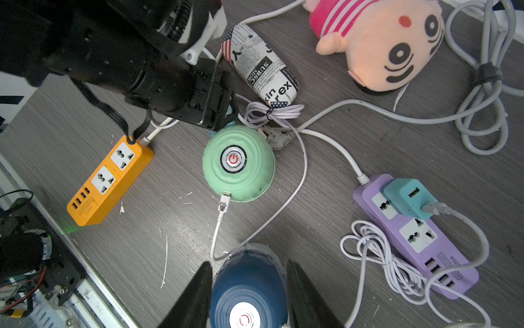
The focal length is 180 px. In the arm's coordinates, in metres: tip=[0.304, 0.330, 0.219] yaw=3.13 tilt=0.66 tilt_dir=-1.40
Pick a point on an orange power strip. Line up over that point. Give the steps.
Orange power strip: at (122, 165)
Spot straight below the gripper: (271, 225)
Gap right in the image: about -0.242 m
Gap up in the image: about 0.087 m
Image right, in the arm's axes = (cos(yaw), sin(yaw)) = (cos(3.13), sin(3.13)) = (-1.000, 0.012)
Image up, in the arm's axes = (-sin(yaw), cos(yaw)) = (-0.012, -1.000)
Move = gap right * image right + gap up * image up = -0.242 * (-1.000, 0.012) + 0.087 * (-0.012, -1.000) = (0.241, -0.090) m
Target = tip + move = (0.304, 0.330) + (0.241, -0.090) = (0.545, 0.240) m
Length of the move = sqrt(0.241^2 + (-0.090)^2) = 0.257 m
Lined up before the move (within 0.02 m)? 0.257 >= 0.02, so no
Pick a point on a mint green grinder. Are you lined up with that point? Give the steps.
Mint green grinder: at (239, 157)
Spot straight below the gripper: (271, 225)
Gap right in the image: about -0.027 m
Gap up in the image: about 0.075 m
Image right, in the arm's axes = (cos(yaw), sin(yaw)) = (cos(3.13), sin(3.13)) = (-1.000, 0.012)
Image up, in the arm's axes = (-sin(yaw), cos(yaw)) = (-0.012, -1.000)
Move = gap right * image right + gap up * image up = -0.027 * (-1.000, 0.012) + 0.075 * (-0.012, -1.000) = (0.026, -0.075) m
Target = tip + move = (0.304, 0.330) + (0.026, -0.075) = (0.330, 0.255) m
Length of the move = sqrt(0.026^2 + (-0.075)^2) = 0.079 m
Lined up (within 0.02 m)? 0.079 >= 0.02, so no
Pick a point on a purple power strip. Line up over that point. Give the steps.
Purple power strip: at (417, 238)
Spot straight below the gripper: (271, 225)
Gap right in the image: about 0.190 m
Gap up in the image: about -0.009 m
Image right, in the arm's axes = (cos(yaw), sin(yaw)) = (cos(3.13), sin(3.13)) = (-1.000, 0.012)
Image up, in the arm's axes = (-sin(yaw), cos(yaw)) = (-0.012, -1.000)
Move = gap right * image right + gap up * image up = 0.190 * (-1.000, 0.012) + (-0.009) * (-0.012, -1.000) = (-0.190, 0.011) m
Target = tip + move = (0.304, 0.330) + (-0.190, 0.011) = (0.114, 0.341) m
Length of the move = sqrt((-0.190)^2 + 0.011^2) = 0.190 m
Lined up before the move (within 0.02 m)? 0.190 >= 0.02, so no
